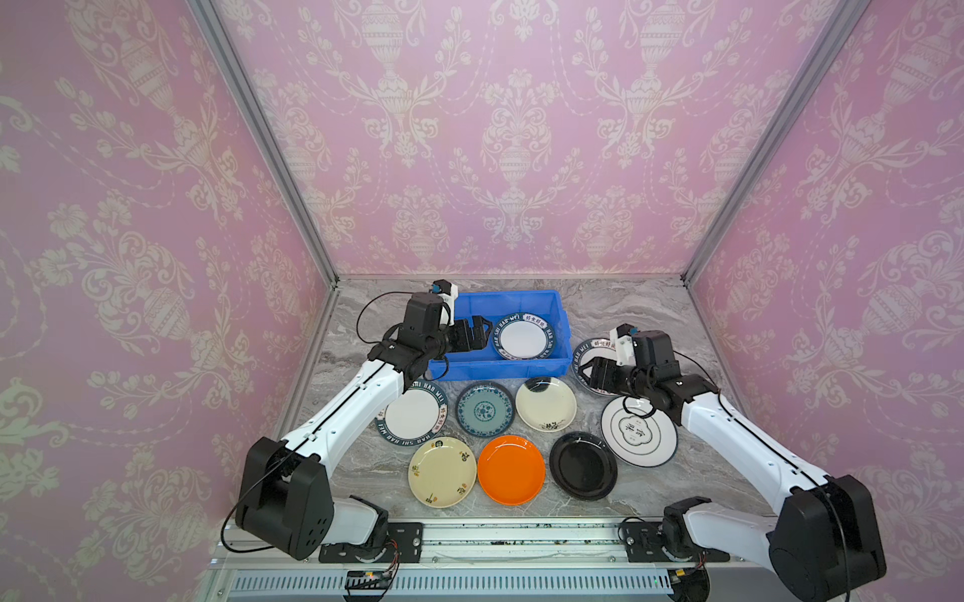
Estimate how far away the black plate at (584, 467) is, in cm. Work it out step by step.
Opposite edges: (549, 467), (619, 467)
Actual span ~ 15.5 cm
Span in pixels = 619 - 549 = 70 px
Focal length ~ 370 px
Distance from the camera = focal length * actual span / span in pixels = 370 * 15.5 / 70 = 81.9 cm
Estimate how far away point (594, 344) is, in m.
1.051
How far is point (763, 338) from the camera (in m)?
0.945
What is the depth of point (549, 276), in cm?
125.7
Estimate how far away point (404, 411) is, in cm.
92.8
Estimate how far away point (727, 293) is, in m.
1.084
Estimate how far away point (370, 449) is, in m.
0.884
